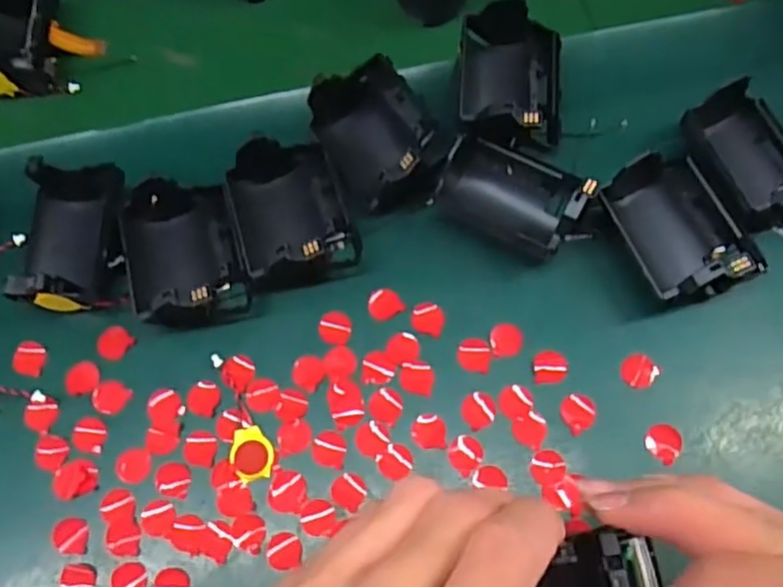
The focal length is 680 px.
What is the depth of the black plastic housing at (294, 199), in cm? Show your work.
Edges: (265, 137), (298, 264)
True size ≈ 6.6 cm
Size in pixels = √((298 - 265)² + (264 - 137)²) = 131 px
Depth = focal length × true size / size in pixels = 680 × 6.6 / 131 = 34.3 cm
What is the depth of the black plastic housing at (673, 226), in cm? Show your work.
Edges: (640, 157), (719, 292)
True size ≈ 7.5 cm
Size in pixels = √((719 - 640)² + (292 - 157)²) = 156 px
Depth = focal length × true size / size in pixels = 680 × 7.5 / 156 = 32.7 cm
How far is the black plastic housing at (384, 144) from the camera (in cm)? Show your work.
Edges: (335, 74), (410, 204)
True size ≈ 7.6 cm
Size in pixels = √((410 - 335)² + (204 - 74)²) = 150 px
Depth = focal length × true size / size in pixels = 680 × 7.6 / 150 = 34.5 cm
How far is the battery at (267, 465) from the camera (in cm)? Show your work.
Edges: (251, 425), (251, 481)
True size ≈ 2.6 cm
Size in pixels = 481 - 425 = 56 px
Depth = focal length × true size / size in pixels = 680 × 2.6 / 56 = 31.6 cm
